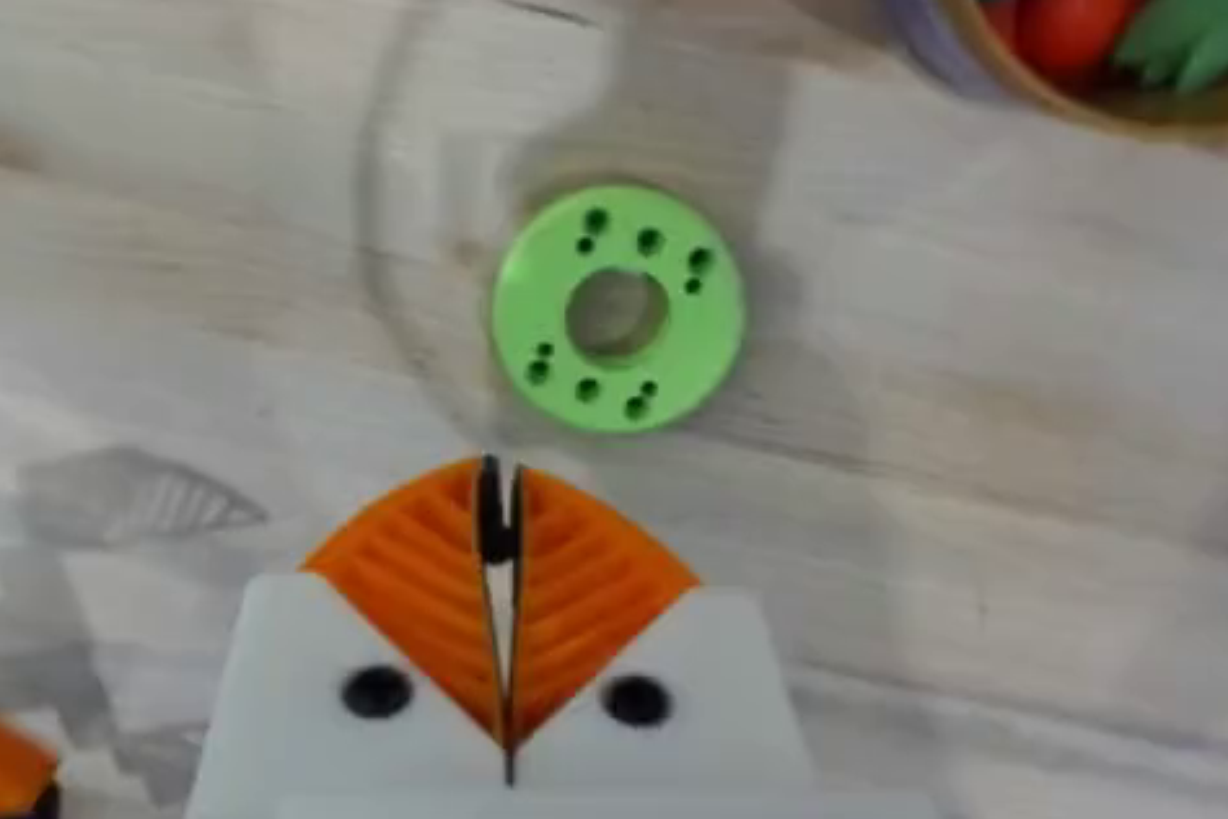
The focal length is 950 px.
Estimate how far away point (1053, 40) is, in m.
0.26
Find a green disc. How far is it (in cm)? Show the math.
Location: (623, 229)
Opposite edges: (493, 309), (744, 309)
Span in pixels = 744 - 493 = 251 px
True span: about 8.9 cm
Distance from the camera = focal length * true span / span in pixels = 950 * 8.9 / 251 = 33.7 cm
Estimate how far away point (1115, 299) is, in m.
0.34
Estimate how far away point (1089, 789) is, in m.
0.42
